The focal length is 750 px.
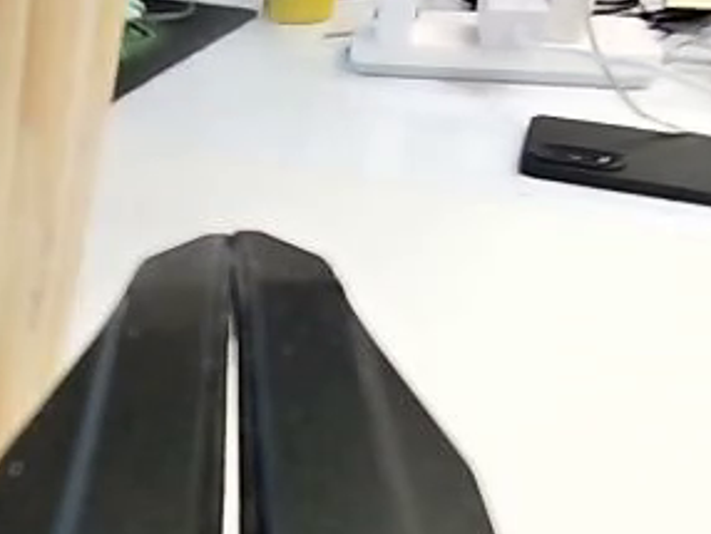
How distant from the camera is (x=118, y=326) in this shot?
7.3 cm

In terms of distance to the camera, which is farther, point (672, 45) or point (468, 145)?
point (672, 45)

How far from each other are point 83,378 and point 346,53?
521 mm

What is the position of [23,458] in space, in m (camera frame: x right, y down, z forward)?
(-0.028, 0.016, 0.060)

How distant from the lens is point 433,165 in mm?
425

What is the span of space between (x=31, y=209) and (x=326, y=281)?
1.77 inches

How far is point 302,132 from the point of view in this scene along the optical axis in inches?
17.77

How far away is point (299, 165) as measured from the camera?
0.417 m

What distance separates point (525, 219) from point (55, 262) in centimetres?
30.2

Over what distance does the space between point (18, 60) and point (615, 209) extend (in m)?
0.348

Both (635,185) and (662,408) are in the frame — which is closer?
(662,408)

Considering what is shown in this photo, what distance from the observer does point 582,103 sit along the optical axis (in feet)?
1.631

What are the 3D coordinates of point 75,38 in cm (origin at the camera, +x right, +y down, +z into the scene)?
(-3.6, -2.9, 9.1)

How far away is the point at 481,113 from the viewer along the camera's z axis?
0.485 metres

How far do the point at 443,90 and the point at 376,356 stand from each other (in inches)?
18.04

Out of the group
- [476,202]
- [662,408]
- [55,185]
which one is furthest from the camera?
[476,202]

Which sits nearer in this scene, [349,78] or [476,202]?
[476,202]

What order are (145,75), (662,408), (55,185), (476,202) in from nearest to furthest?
1. (55,185)
2. (662,408)
3. (476,202)
4. (145,75)

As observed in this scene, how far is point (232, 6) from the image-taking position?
0.645m

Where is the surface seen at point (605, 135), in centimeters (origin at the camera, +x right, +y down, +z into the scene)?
(13.3, -7.3, 44.4)

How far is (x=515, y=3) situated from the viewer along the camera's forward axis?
0.528 meters

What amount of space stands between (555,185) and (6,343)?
34.8 cm

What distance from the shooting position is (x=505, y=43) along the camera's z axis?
1.761ft
